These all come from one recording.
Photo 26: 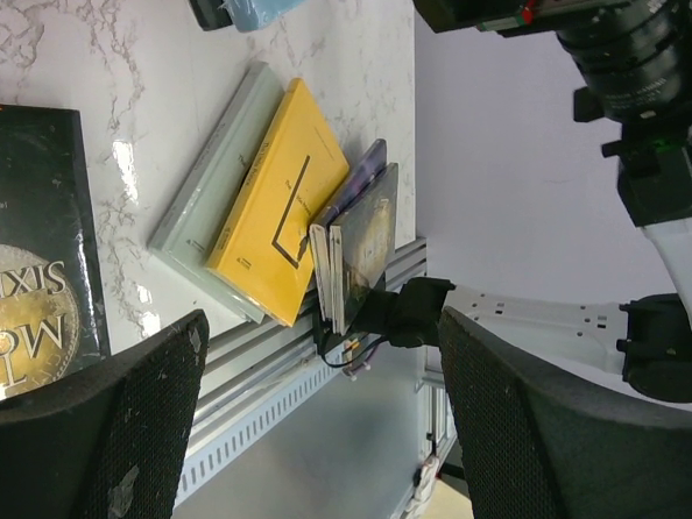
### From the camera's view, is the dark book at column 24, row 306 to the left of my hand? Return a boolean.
true

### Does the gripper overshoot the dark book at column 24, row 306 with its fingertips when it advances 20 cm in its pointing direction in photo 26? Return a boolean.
true

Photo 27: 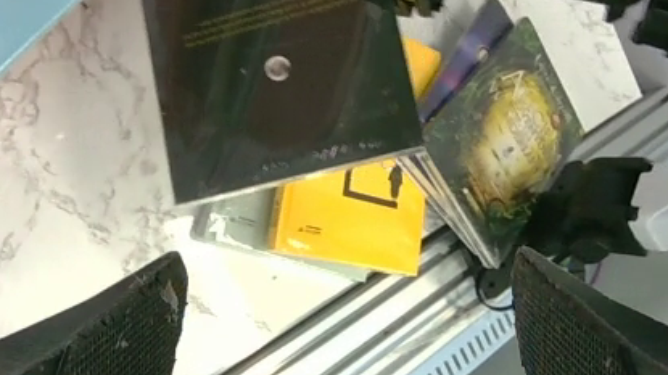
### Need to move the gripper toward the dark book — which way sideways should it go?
left

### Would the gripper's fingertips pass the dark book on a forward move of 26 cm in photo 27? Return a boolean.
true

